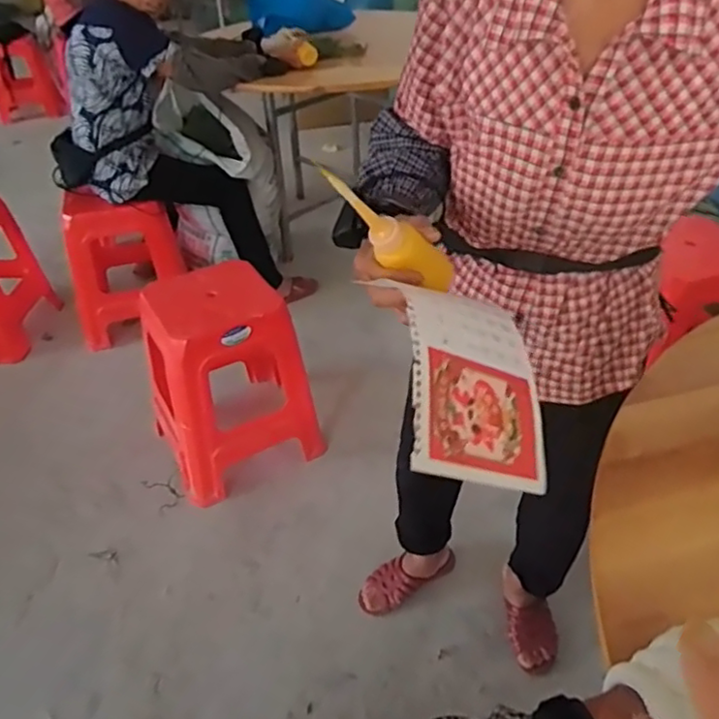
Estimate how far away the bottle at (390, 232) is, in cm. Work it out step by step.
Opposite edges: (319, 171), (448, 257)
True size ≈ 13.8 cm
Size in pixels = √((448 - 319)² + (257 - 171)²) = 155 px
Focal length ≈ 630 px
Depth = focal length × true size / size in pixels = 630 × 13.8 / 155 = 56.1 cm
